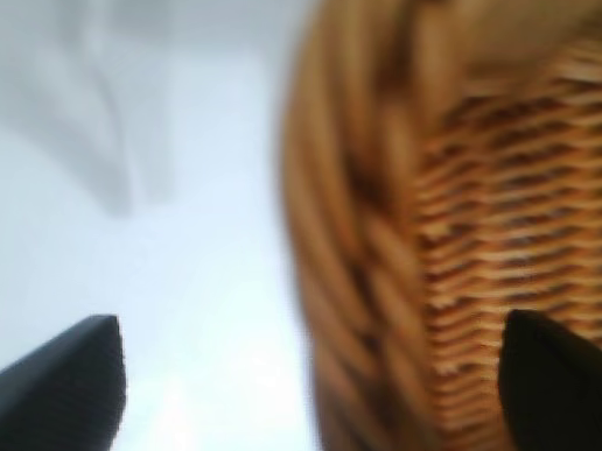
The estimated depth of the spot at (347, 441) from the camera is 7.1 cm.
Along the camera's viewing axis, the spot at (378, 244) is 6.6 cm out.
The range from the camera to the spot at (594, 83) is 13.7 cm.
In this image, the depth of the spot at (169, 240) is roughly 16.0 cm.
